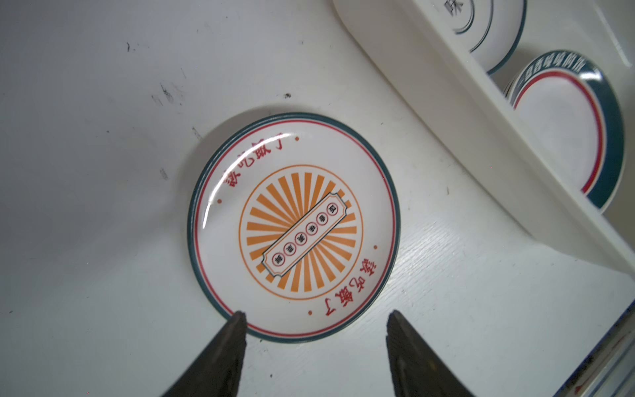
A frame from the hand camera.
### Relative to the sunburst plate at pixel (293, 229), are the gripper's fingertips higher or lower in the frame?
lower

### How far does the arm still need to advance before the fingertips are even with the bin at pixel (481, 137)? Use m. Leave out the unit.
0.117

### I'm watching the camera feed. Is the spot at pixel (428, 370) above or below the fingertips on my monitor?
below

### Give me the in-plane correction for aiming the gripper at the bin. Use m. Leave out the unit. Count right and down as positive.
(+0.136, -0.045)

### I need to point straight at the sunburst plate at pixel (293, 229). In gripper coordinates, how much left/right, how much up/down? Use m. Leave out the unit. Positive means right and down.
(-0.018, +0.030)

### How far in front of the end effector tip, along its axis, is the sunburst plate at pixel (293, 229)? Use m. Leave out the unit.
0.107

